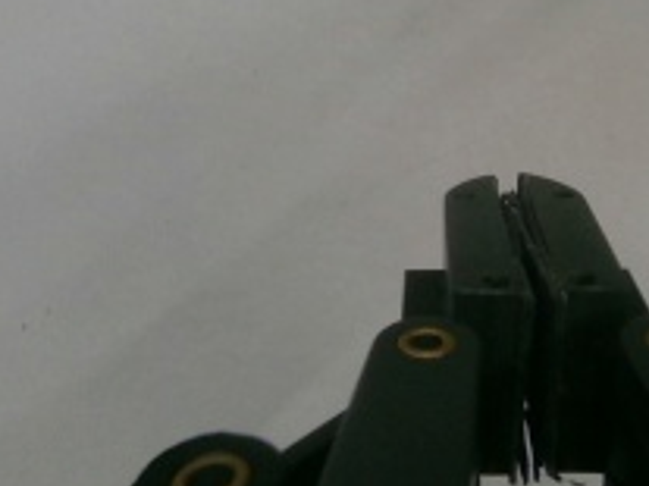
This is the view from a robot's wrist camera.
viewer distance to point (478, 32)	20.1 cm
greater camera distance (point (214, 330), point (431, 23))	point (431, 23)
measured depth of point (1, 136)	19.0 cm
